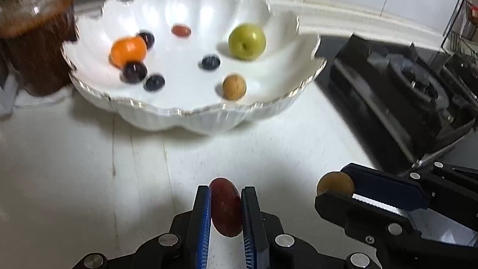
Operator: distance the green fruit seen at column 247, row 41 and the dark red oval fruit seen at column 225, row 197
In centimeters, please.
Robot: 22.1 cm
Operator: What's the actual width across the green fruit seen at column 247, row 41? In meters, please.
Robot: 0.047 m
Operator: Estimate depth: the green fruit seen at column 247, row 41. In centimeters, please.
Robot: 28.9 cm
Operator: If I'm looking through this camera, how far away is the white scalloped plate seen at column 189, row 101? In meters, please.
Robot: 0.254 m
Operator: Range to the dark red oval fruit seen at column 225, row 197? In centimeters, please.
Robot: 12.2 cm
